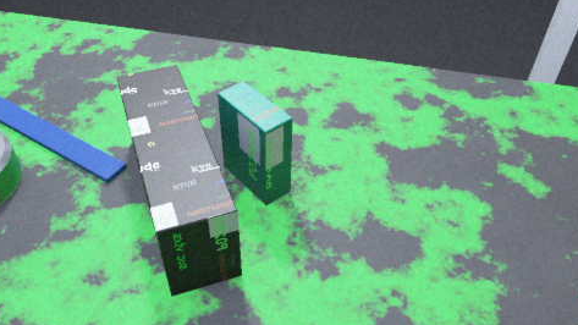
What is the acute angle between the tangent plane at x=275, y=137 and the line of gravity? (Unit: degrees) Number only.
0

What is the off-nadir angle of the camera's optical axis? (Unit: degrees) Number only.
46

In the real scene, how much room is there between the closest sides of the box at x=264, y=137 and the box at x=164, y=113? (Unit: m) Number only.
0.019

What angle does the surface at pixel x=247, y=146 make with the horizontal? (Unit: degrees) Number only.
90

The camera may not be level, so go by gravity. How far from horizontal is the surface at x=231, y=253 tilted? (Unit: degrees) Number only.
90

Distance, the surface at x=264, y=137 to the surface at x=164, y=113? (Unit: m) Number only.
0.083

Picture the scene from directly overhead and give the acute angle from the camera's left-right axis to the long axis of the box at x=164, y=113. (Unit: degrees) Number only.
69

